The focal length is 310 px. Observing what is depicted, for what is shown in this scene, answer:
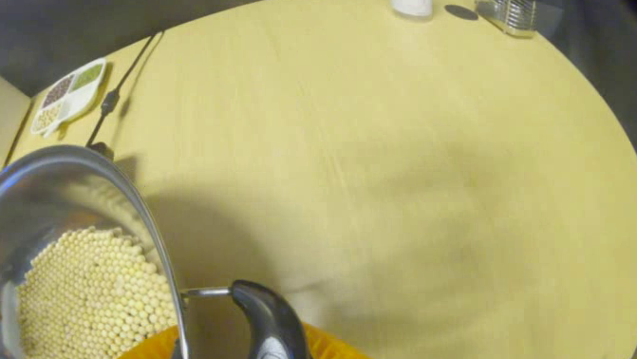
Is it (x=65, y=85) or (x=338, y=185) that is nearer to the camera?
(x=338, y=185)

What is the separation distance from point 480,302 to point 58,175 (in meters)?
0.31

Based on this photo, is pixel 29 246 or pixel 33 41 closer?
pixel 29 246

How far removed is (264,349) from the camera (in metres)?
0.09

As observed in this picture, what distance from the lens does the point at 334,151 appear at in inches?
9.42

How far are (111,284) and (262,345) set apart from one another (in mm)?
158

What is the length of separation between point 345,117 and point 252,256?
15.0 centimetres

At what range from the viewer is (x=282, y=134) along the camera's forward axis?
25.1 cm

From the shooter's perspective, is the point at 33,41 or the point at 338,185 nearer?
the point at 338,185

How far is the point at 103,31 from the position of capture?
0.36 metres

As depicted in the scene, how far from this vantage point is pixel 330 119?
10.11 inches

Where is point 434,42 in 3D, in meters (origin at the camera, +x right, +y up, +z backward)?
(0.151, 0.185, -0.316)

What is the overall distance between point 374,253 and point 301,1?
40.4 cm

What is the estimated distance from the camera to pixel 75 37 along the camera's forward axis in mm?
338

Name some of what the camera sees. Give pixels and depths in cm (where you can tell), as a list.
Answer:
- wooden table (387, 185): 22.2 cm
- pot (27, 214): 16.2 cm
- wire basket (506, 3)

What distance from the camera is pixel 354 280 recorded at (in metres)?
0.19

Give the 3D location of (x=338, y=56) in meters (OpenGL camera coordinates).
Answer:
(0.028, 0.148, -0.303)

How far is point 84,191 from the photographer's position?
163 mm
